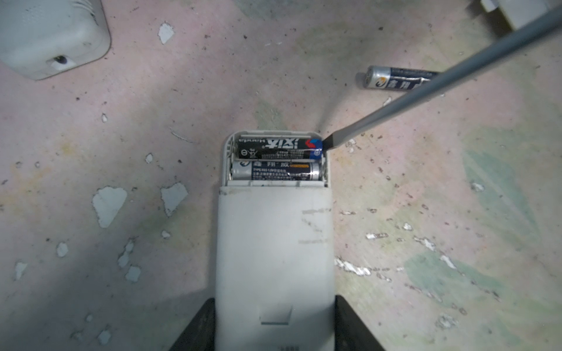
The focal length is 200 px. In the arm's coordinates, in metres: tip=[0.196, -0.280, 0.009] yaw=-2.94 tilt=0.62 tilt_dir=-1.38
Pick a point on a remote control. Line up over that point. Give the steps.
Remote control: at (274, 243)
Going straight down, the gripper lands at: (271, 306)
Error right in the picture ≈ 0.001 m
Error up in the picture ≈ 0.028 m
Picture right, in the arm's axes = (cos(yaw), sin(yaw)) = (cos(-2.94), sin(-2.94)) = (-0.980, -0.200)
Picture up, in the arm's axes = (-sin(yaw), cos(yaw)) = (0.200, -0.980)
Move = error right * picture right + error up * picture up = 0.001 * (-0.980, -0.200) + 0.028 * (0.200, -0.980) = (0.005, -0.028) m
Goal = tip + move = (0.196, -0.280) + (0.005, -0.028) = (0.201, -0.308) m
Length of the move = sqrt(0.005^2 + (-0.028)^2) = 0.028 m
Already lined up (within 0.02 m)? 0.028 >= 0.02, so no
